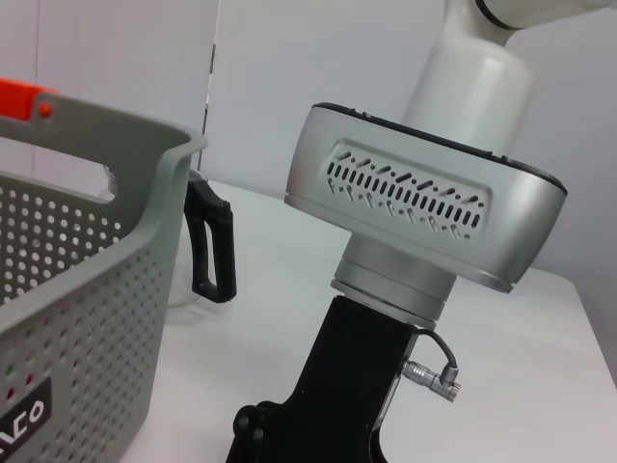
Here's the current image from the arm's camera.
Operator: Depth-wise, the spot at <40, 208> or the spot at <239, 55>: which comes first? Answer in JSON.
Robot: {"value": "spot at <40, 208>"}
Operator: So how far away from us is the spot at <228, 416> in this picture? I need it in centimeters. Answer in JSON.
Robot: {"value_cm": 41.9}
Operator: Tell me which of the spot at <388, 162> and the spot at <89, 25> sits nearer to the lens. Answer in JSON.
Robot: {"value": "spot at <388, 162>"}
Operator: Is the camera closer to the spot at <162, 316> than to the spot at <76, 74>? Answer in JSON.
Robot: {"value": true}
